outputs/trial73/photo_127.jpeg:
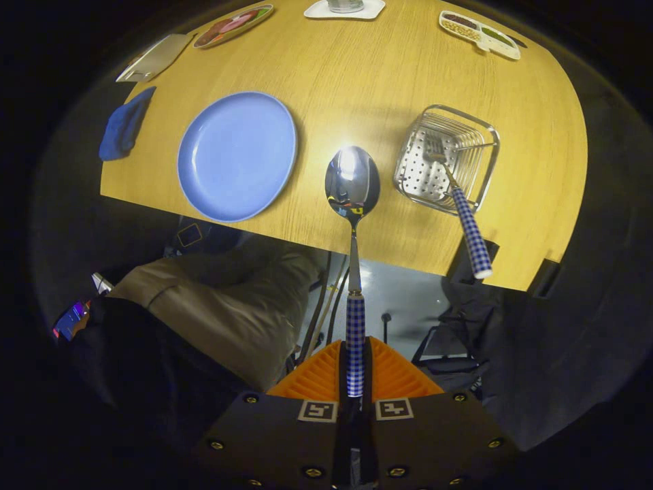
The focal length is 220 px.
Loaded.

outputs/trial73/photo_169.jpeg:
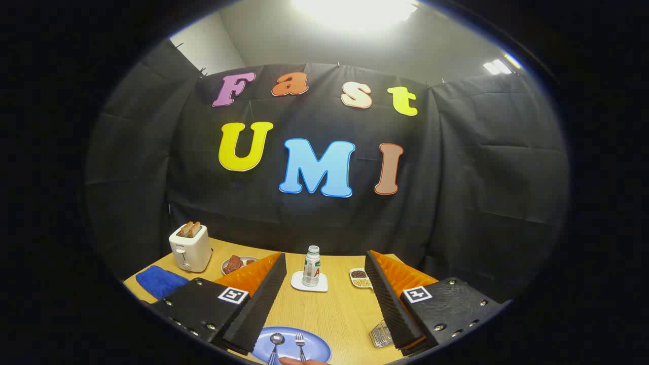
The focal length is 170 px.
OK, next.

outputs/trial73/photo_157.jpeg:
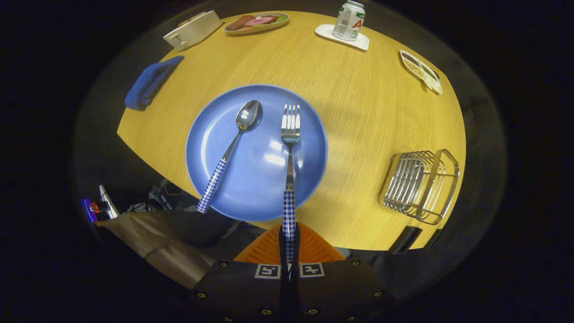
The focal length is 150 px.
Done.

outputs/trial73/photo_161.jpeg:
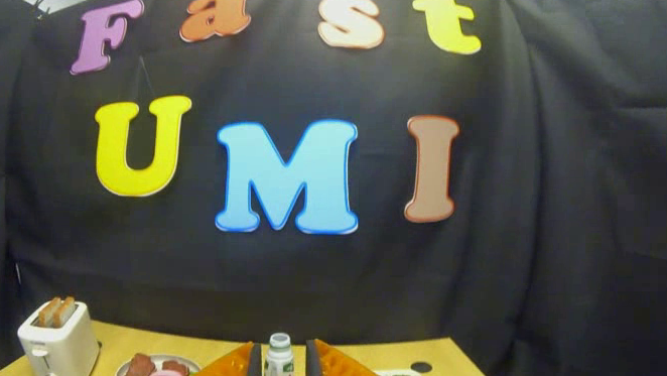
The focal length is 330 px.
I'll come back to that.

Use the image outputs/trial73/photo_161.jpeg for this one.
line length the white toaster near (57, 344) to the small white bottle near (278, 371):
404 mm
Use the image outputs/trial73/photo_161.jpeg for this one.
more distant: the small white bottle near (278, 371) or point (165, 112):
Point (165, 112)
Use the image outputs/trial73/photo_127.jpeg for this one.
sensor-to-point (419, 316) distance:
1179 mm
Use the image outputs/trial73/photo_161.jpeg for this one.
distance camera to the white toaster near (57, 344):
359 mm
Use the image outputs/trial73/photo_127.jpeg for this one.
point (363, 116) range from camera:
230 mm
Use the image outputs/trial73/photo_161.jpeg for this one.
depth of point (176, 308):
711 mm
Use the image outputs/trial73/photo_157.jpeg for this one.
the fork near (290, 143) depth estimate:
183 mm
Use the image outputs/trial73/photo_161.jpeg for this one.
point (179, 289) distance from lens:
712 mm
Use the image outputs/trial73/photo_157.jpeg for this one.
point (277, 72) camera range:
203 mm
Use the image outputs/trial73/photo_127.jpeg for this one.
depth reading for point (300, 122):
252 mm
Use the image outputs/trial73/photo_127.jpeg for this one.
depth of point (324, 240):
298 mm
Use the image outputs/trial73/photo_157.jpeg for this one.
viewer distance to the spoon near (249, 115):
188 mm
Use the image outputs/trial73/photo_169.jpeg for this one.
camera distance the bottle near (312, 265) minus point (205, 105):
-155 mm
